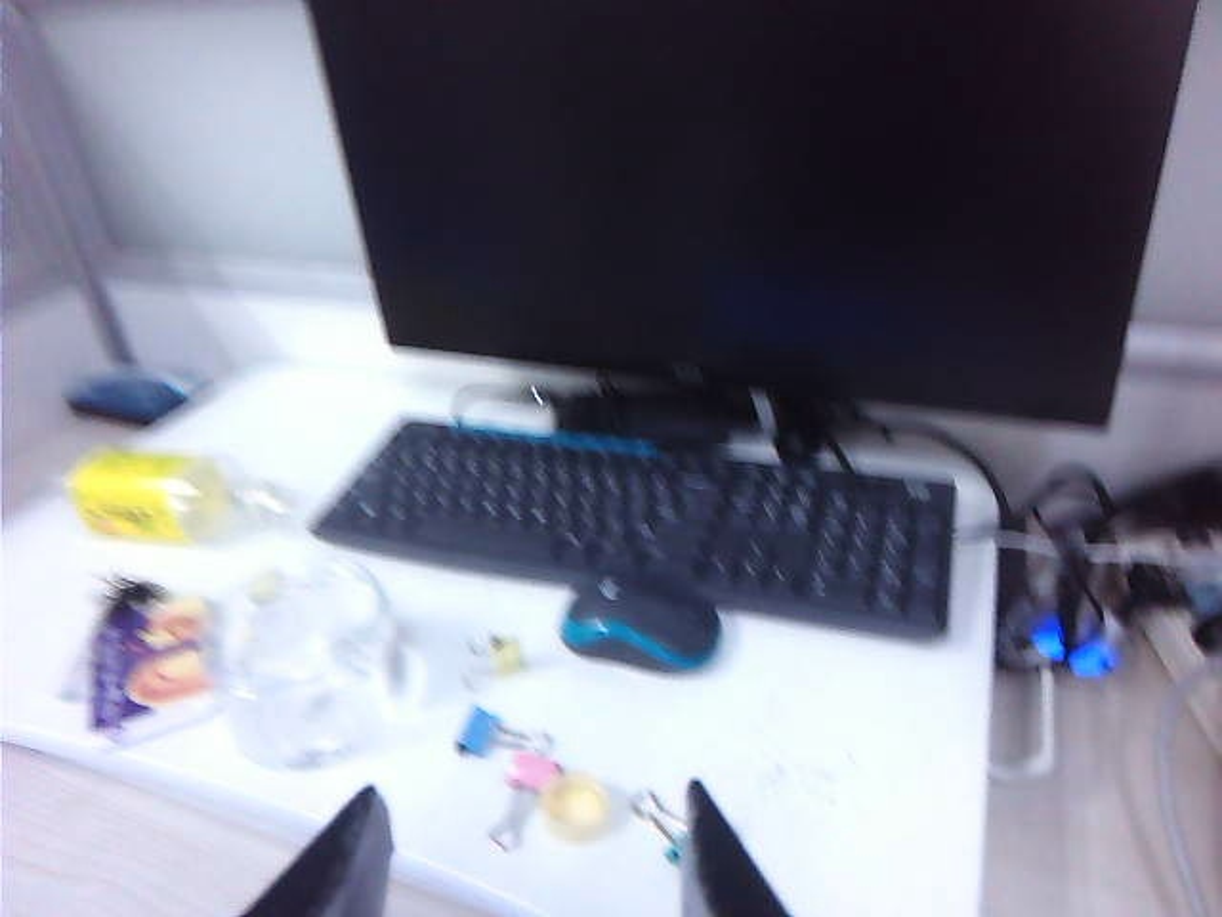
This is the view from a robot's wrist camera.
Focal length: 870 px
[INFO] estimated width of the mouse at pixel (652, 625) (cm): 5
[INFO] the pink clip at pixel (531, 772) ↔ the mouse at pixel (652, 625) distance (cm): 11
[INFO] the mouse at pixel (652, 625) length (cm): 9
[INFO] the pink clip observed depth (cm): 45
